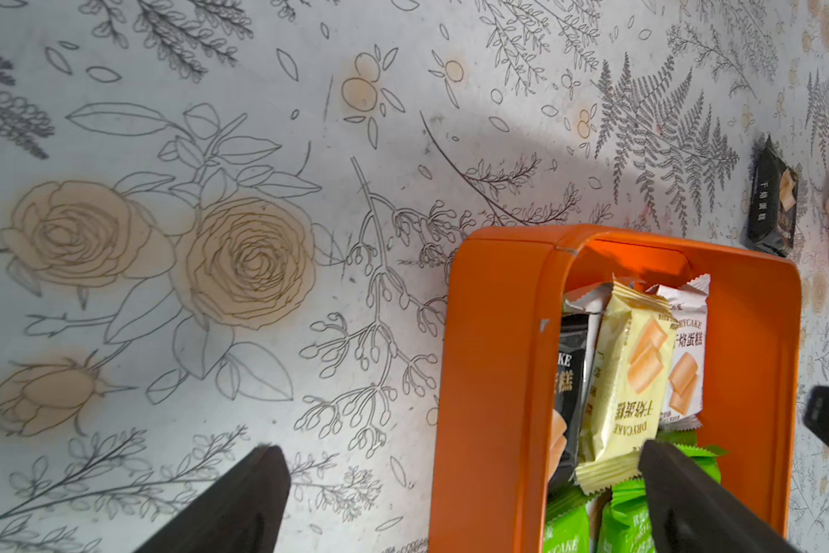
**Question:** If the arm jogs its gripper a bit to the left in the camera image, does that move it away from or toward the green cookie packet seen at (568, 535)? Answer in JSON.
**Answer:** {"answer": "away from"}

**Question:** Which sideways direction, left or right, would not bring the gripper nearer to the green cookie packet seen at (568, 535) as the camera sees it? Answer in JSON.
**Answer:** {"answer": "left"}

